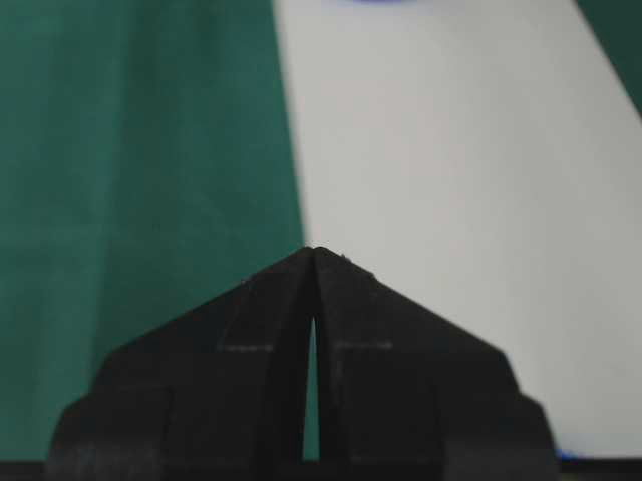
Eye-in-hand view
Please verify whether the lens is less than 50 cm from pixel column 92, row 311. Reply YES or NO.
YES
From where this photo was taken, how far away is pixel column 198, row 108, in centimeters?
About 41.2 cm from the camera.
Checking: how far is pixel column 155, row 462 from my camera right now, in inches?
Approximately 2.6 in.
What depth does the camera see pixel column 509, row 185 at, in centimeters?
The camera is 36.8 cm from pixel column 509, row 185.
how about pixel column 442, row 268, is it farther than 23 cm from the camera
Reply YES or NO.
YES
